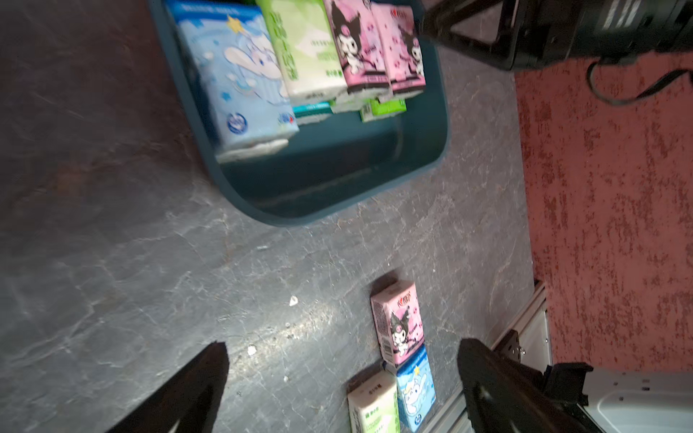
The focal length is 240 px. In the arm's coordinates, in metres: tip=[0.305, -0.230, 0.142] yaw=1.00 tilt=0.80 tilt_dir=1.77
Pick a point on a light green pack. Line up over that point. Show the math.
Light green pack: at (297, 21)
Spot straight below the gripper: (248, 288)
Gap right in the image: about 0.010 m
Gap up in the image: about 0.177 m
Image right, in the arm's axes = (cos(yaw), sin(yaw)) = (cos(1.00), sin(1.00)) = (0.540, 0.841)
Image up, in the arm's axes = (-sin(yaw), cos(yaw)) = (-0.841, 0.540)
Move = gap right * image right + gap up * image up = 0.010 * (0.540, 0.841) + 0.177 * (-0.841, 0.540) = (-0.143, 0.104) m
Target = tip + move = (0.305, -0.230) + (-0.143, 0.104) = (0.162, -0.126) m
Length of the move = sqrt((-0.143)^2 + 0.104^2) = 0.177 m
Lined up already (within 0.02 m)? 0.177 >= 0.02, so no
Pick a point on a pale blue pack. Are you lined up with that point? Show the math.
Pale blue pack: at (239, 87)
Spot straight below the gripper: (248, 288)
Gap right in the image: about -0.026 m
Gap up in the image: about 0.120 m
Image right, in the arm's axes = (cos(yaw), sin(yaw)) = (cos(1.00), sin(1.00)) = (0.540, 0.841)
Image up, in the arm's axes = (-sin(yaw), cos(yaw)) = (-0.841, 0.540)
Move = gap right * image right + gap up * image up = -0.026 * (0.540, 0.841) + 0.120 * (-0.841, 0.540) = (-0.115, 0.043) m
Target = tip + move = (0.305, -0.230) + (-0.115, 0.043) = (0.190, -0.187) m
Length of the move = sqrt((-0.115)^2 + 0.043^2) = 0.123 m
Lined up (within 0.02 m)? 0.123 >= 0.02, so no
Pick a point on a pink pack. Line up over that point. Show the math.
Pink pack: at (395, 302)
Spot straight below the gripper: (248, 288)
Gap right in the image: about 0.147 m
Gap up in the image: about -0.031 m
Image right, in the arm's axes = (cos(yaw), sin(yaw)) = (cos(1.00), sin(1.00)) = (0.540, 0.841)
Image up, in the arm's axes = (-sin(yaw), cos(yaw)) = (-0.841, 0.540)
Move = gap right * image right + gap up * image up = 0.147 * (0.540, 0.841) + (-0.031) * (-0.841, 0.540) = (0.105, 0.107) m
Target = tip + move = (0.305, -0.230) + (0.105, 0.107) = (0.410, -0.123) m
Length of the move = sqrt(0.105^2 + 0.107^2) = 0.150 m
Lined up already (within 0.02 m)? 0.150 >= 0.02, so no
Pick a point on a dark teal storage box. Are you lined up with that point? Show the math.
Dark teal storage box: at (345, 158)
Spot straight below the gripper: (248, 288)
Gap right in the image: about 0.094 m
Gap up in the image: about 0.115 m
Image right, in the arm's axes = (cos(yaw), sin(yaw)) = (cos(1.00), sin(1.00)) = (0.540, 0.841)
Image up, in the arm's axes = (-sin(yaw), cos(yaw)) = (-0.841, 0.540)
Move = gap right * image right + gap up * image up = 0.094 * (0.540, 0.841) + 0.115 * (-0.841, 0.540) = (-0.046, 0.141) m
Target = tip + move = (0.305, -0.230) + (-0.046, 0.141) = (0.259, -0.089) m
Length of the move = sqrt((-0.046)^2 + 0.141^2) = 0.148 m
Lined up (within 0.02 m)? 0.148 >= 0.02, so no
